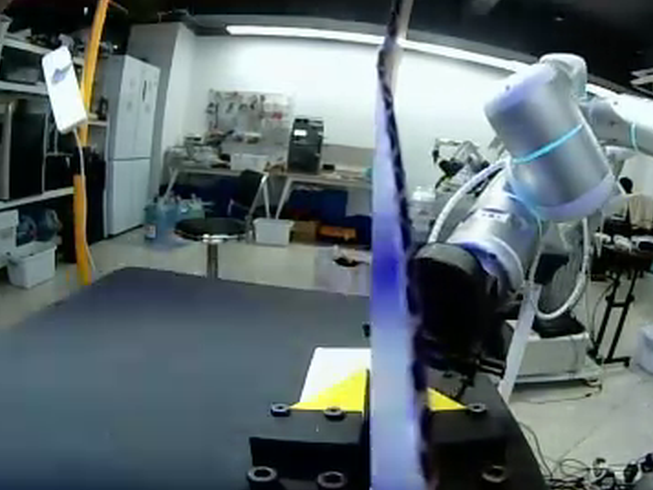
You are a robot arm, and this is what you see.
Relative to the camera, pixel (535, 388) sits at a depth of 164.1 centimeters.
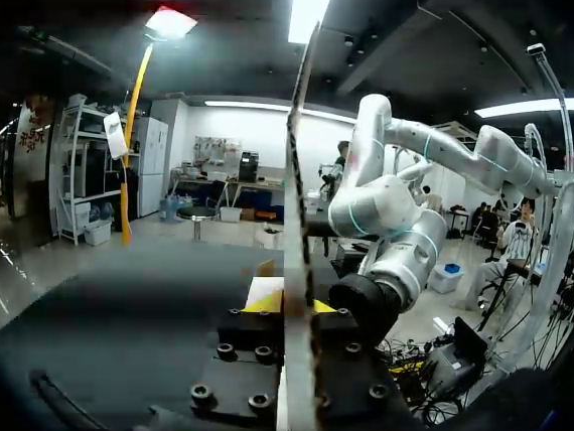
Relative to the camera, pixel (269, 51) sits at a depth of 296.0 centimeters.
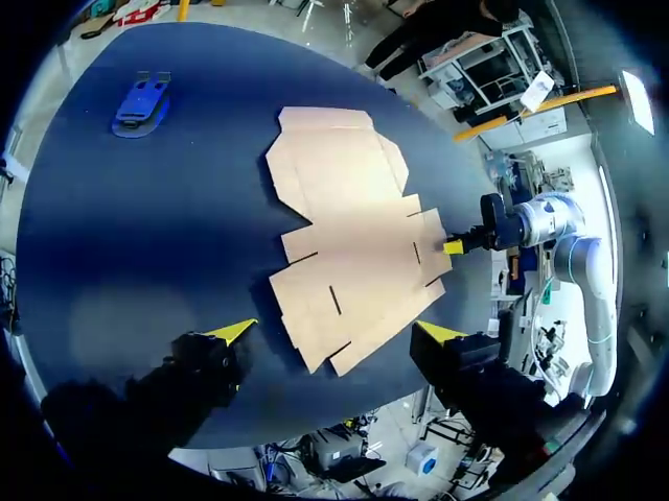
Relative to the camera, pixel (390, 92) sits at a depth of 42.6 centimeters.
